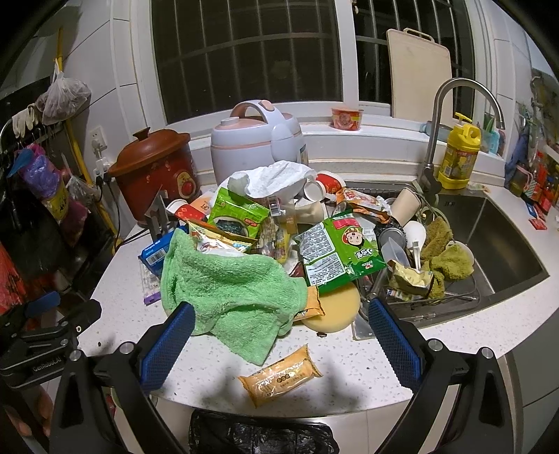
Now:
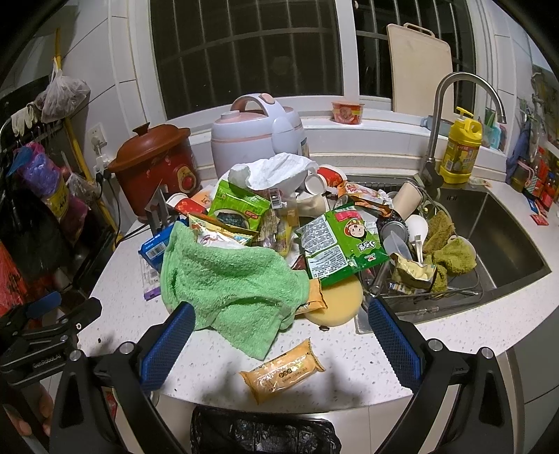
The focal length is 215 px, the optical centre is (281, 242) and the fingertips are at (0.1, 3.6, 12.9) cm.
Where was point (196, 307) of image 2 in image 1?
[195, 311]
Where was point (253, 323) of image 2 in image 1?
[251, 330]
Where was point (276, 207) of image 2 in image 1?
[275, 215]
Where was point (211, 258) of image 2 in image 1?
[211, 266]
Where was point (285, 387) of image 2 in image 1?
[283, 392]
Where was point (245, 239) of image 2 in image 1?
[244, 246]
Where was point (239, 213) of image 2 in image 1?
[238, 220]
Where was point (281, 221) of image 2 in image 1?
[280, 229]
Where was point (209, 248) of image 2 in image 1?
[208, 255]
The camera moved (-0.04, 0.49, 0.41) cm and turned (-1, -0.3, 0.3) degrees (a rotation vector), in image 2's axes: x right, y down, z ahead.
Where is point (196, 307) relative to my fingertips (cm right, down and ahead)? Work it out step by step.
In image 1: (195, 311)
Lens distortion: small
Corrected for the turn = (195, 311) rotated by (1, 0.3, -0.3) degrees = (197, 307)
Shift in x = 197 - 196 = 1 px, too small to triangulate
Estimated depth ≈ 22.6 cm
Right of the camera ≈ -9.8 cm
Down from the camera ≈ 7.5 cm
From the fingertips = (right, down, depth) - fingertips = (-9.8, 7.5, 22.6) - (0.1, 3.6, 12.9) = (-9.9, 3.9, 9.7) cm
Between the fingers? no
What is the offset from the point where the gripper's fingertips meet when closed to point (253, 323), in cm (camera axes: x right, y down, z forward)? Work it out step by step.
In image 1: (251, 330)
Lens distortion: small
Corrected for the turn = (251, 330) rotated by (1, 0.3, -0.3) degrees = (253, 326)
Shift in y = 326 - 323 = 3 px, too small to triangulate
Estimated depth ≈ 22.5 cm
Right of the camera ≈ -3.1 cm
Down from the camera ≈ 9.1 cm
From the fingertips = (right, down, depth) - fingertips = (-3.1, 9.1, 22.5) - (0.1, 3.6, 12.9) = (-3.2, 5.5, 9.6) cm
Between the fingers? no
